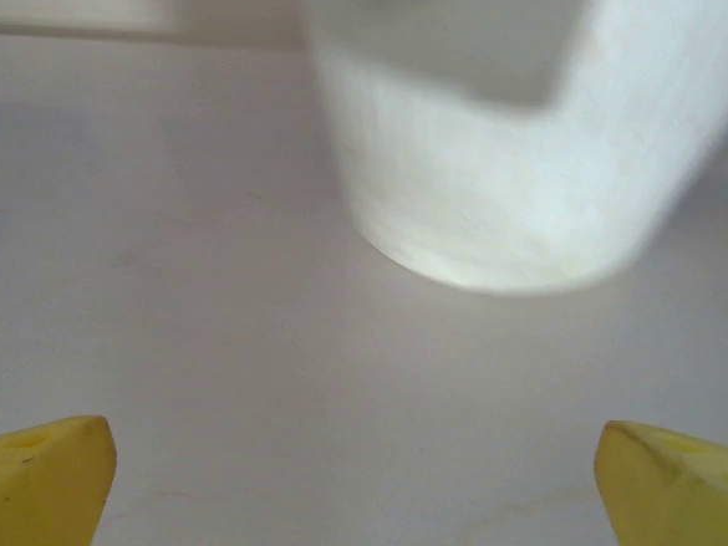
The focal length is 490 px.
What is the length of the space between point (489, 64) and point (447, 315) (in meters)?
0.139

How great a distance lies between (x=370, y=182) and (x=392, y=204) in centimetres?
1.9

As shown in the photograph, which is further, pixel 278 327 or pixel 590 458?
pixel 278 327

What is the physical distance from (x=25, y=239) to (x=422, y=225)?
281 millimetres

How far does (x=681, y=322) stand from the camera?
26.7 centimetres

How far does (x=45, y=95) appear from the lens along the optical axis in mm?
474

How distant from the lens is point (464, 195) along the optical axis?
0.799 ft

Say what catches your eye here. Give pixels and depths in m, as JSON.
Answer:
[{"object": "bin wall", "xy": [500, 157], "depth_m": 0.219}]

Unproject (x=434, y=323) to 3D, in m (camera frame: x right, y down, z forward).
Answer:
(0.039, 0.028, 0.274)

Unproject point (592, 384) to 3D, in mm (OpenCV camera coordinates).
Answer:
(114, 56, 246)

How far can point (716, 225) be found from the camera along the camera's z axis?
313 millimetres

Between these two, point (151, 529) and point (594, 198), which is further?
point (594, 198)

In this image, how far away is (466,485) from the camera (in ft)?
0.714

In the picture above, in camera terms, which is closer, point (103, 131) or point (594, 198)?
point (594, 198)

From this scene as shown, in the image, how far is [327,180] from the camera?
0.360m

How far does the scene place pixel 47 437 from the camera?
0.080 metres

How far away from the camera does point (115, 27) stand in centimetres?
57.8

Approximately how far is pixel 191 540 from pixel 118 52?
1.705ft
